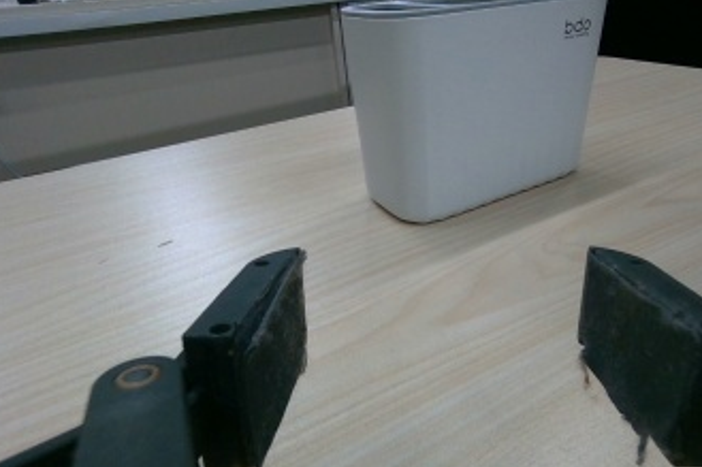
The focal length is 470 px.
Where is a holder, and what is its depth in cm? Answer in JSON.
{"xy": [476, 94], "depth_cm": 23.9}
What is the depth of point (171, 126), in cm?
135.9
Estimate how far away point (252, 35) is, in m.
1.36
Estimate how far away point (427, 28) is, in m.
0.21
